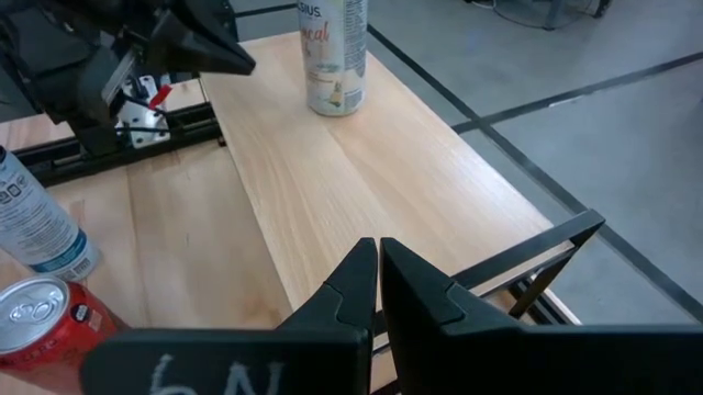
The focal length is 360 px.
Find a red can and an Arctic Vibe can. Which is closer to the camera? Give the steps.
Red can: at (57, 319), depth: about 23.4 cm
Arctic Vibe can: at (333, 18), depth: about 26.7 cm
Compare the depths: 23.4 < 26.7
Closer: red can
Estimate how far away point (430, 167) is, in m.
0.299
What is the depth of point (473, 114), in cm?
201.1
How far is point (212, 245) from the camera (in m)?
0.418
